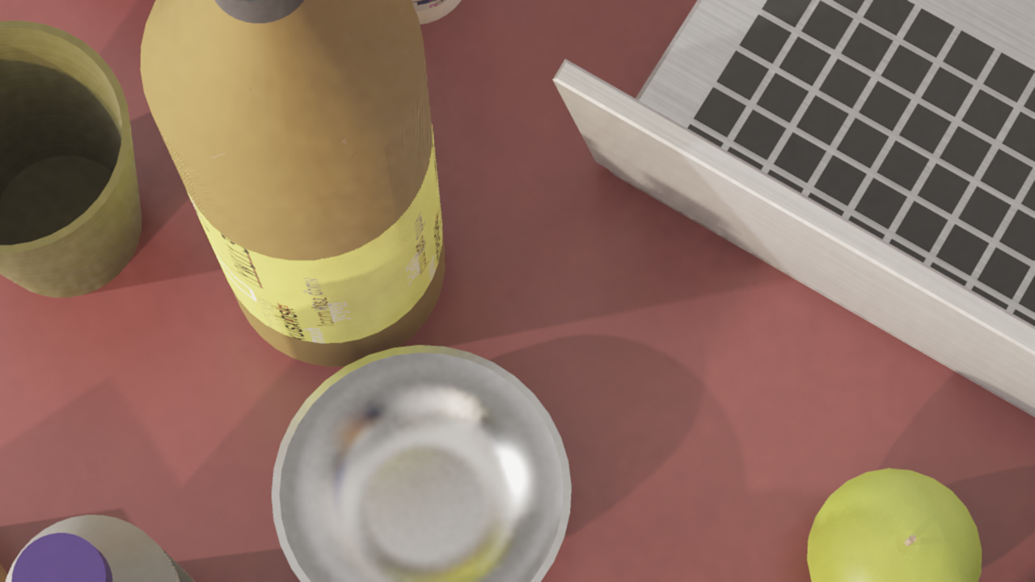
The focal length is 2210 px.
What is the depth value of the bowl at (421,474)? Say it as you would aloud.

eighty-eight centimetres

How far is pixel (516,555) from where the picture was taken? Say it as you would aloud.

eighty-seven centimetres

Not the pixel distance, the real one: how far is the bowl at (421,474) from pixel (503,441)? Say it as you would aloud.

four centimetres

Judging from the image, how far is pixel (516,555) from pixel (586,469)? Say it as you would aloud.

five centimetres

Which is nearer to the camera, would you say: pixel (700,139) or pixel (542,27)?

pixel (700,139)

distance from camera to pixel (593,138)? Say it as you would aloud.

eighty-three centimetres

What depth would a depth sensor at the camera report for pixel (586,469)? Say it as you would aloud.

eighty-nine centimetres

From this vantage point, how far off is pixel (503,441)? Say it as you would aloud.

eighty-eight centimetres

